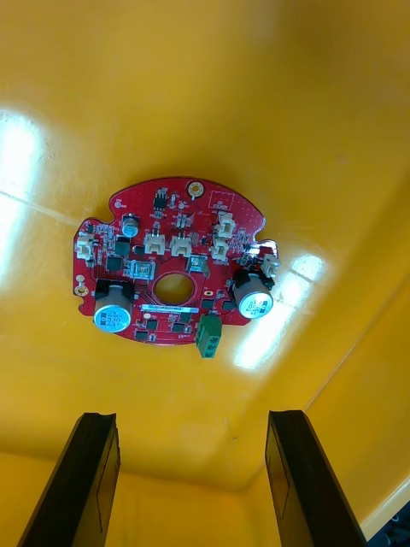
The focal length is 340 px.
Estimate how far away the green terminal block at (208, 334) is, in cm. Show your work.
Real size ≈ 2.1 cm
Edge pixels: (206, 357), (210, 315)
Size in pixels = √((210 - 206)² + (357 - 315)²) = 42 px
Distance from the camera = focal length · real size / size in pixels = 340 · 2.1 / 42 = 17.0 cm
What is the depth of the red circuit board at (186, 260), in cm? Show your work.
Real size ≈ 8.3 cm
Edge pixels: (74, 260), (260, 260)
Size in pixels = 260 - 74 = 186 px
Distance from the camera = focal length · real size / size in pixels = 340 · 8.3 / 186 = 15.2 cm
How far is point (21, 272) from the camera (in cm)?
15.3
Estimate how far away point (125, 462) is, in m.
0.219
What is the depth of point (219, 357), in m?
0.191
